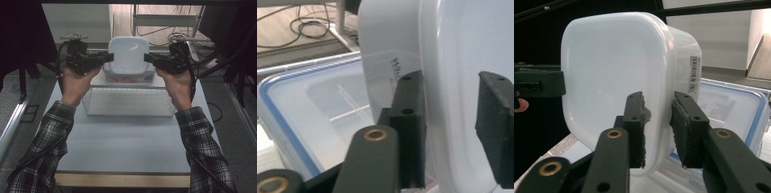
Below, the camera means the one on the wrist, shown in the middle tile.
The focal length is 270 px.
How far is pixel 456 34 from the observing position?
11.1 cm

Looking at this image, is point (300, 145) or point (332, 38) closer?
point (300, 145)

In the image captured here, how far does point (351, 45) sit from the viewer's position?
193.1cm

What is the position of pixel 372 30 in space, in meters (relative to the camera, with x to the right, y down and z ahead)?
(-0.006, -0.037, 0.156)

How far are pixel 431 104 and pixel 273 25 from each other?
2083 mm

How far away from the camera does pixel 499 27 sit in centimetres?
14.3

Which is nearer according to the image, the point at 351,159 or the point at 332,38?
the point at 351,159

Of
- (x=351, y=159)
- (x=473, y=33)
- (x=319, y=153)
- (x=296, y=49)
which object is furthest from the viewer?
(x=296, y=49)

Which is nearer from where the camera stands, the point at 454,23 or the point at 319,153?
the point at 454,23

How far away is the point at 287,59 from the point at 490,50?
1.728 metres

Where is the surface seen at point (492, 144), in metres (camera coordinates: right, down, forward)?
(0.037, 0.017, 0.090)

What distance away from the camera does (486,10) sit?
0.131 m

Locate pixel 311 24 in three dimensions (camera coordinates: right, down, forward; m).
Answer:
(-0.521, -0.521, 2.101)

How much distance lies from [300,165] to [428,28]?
0.360 feet

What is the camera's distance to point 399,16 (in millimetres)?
135

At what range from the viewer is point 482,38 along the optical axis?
135 millimetres

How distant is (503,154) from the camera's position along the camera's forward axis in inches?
3.17

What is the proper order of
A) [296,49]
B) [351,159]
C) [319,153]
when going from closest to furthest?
1. [351,159]
2. [319,153]
3. [296,49]

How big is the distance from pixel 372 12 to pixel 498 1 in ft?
0.220

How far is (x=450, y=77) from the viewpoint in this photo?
0.111 meters

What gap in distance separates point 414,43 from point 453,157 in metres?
0.057

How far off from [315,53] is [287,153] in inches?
68.59

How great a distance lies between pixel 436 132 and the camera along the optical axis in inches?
4.58
